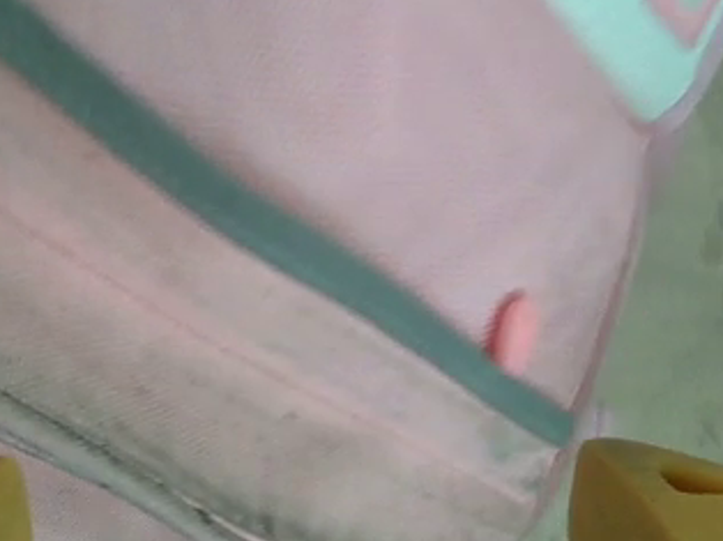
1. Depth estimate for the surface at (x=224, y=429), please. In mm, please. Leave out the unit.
181
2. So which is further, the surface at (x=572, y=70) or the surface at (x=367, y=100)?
surface at (x=572, y=70)
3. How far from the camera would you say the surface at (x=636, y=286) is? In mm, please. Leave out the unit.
479
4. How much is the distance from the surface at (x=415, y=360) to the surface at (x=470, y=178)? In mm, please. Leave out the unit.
50
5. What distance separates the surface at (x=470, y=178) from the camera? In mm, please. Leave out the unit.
228
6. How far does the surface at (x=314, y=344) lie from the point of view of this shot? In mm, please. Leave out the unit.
189
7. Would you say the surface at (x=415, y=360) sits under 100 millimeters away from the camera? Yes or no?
no
